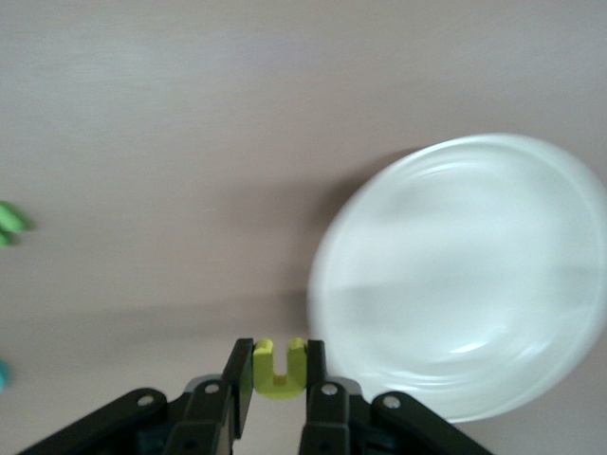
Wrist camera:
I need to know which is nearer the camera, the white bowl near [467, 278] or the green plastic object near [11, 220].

The green plastic object.

